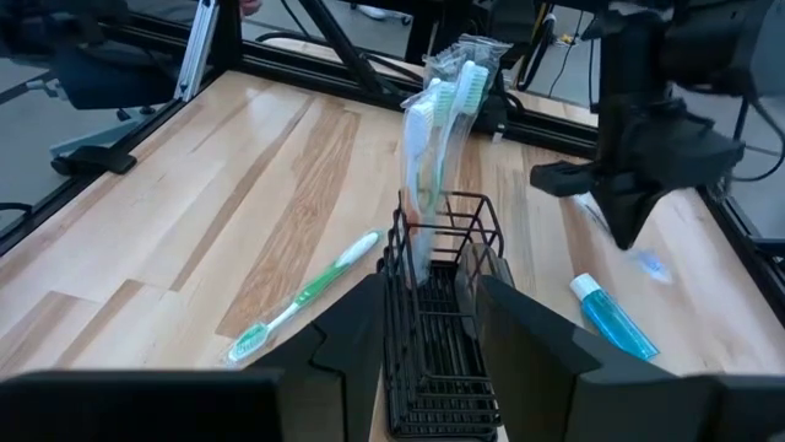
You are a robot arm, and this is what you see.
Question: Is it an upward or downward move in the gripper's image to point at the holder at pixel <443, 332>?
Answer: Down.

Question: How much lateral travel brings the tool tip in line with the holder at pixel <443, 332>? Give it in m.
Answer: Right by 0.031 m.

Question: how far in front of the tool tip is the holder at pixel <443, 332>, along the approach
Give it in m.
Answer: Around 0.180 m.

